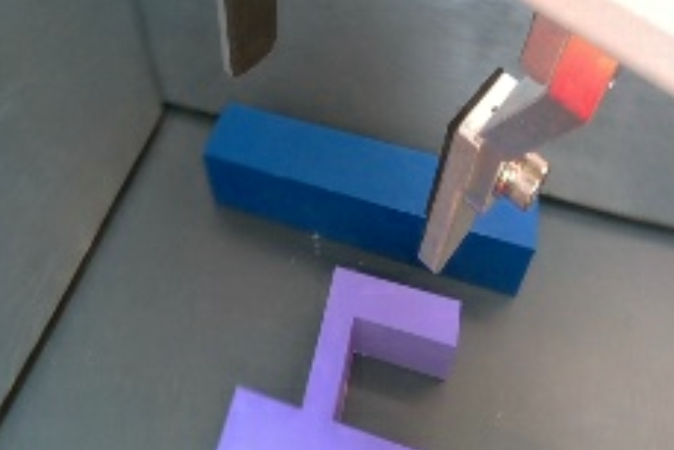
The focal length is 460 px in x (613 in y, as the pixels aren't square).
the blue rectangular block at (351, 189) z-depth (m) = 0.270
